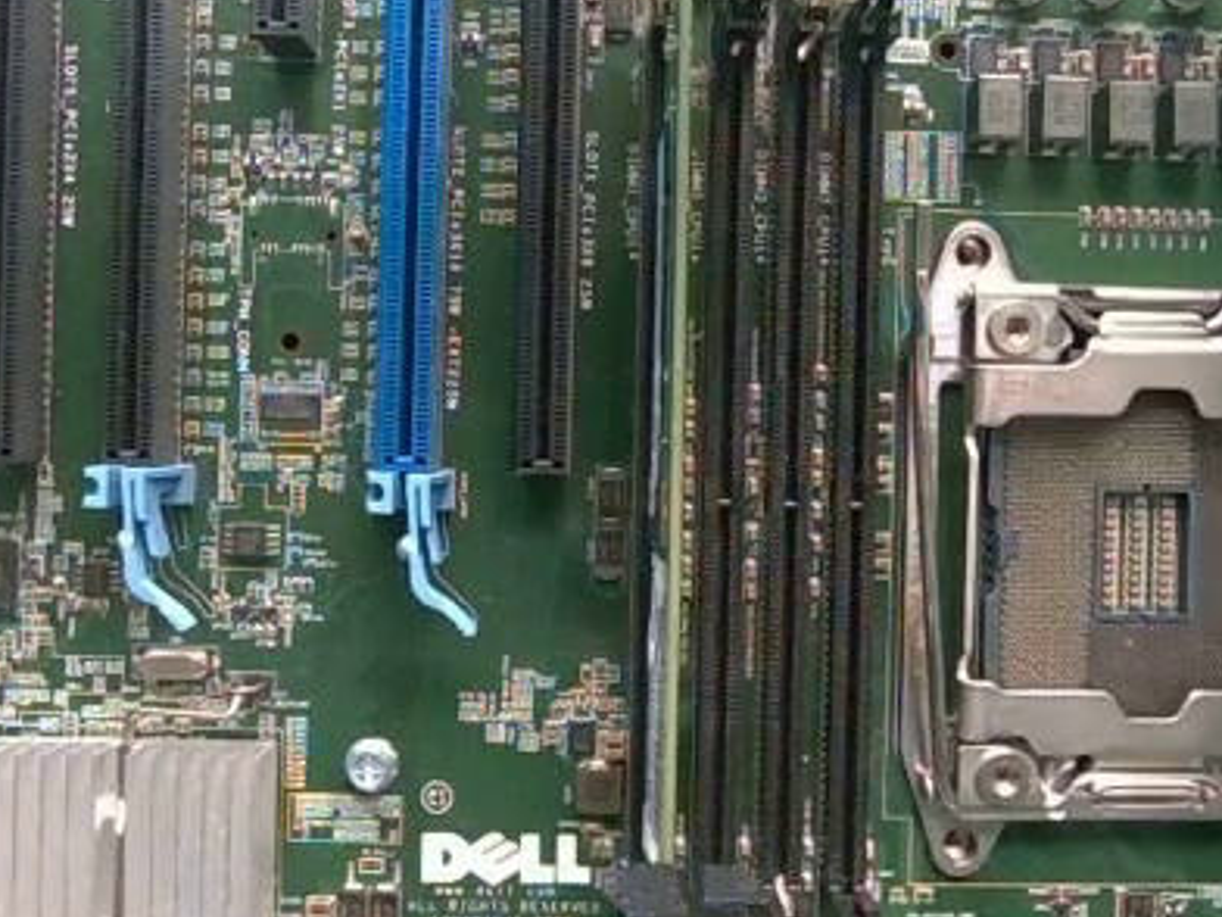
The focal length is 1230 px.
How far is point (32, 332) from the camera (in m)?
0.186
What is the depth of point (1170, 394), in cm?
19.4
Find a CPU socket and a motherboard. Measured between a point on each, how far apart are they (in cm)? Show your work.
CPU socket: at (1139, 500), depth ~ 19.5 cm
Motherboard: at (487, 322), depth ~ 19.4 cm
Offset in the image plane ~ 10.7 cm
Depth offset = 19.5 - 19.4 = 0.1 cm
Total distance = sqrt(offset in the image plane**2 + depth offset**2) = sqrt(10.7**2 + 0.1**2) = 10.7 cm
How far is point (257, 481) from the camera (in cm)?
19.3
